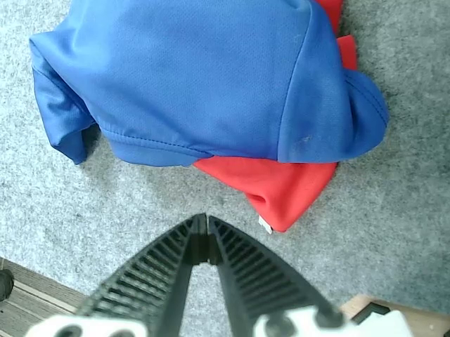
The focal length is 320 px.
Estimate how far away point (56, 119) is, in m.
0.276
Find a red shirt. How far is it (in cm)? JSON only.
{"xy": [281, 189], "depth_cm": 23.6}
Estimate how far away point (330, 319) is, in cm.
7.0
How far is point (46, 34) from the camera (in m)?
0.253
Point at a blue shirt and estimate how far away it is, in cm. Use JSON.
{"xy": [204, 78], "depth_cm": 19.8}
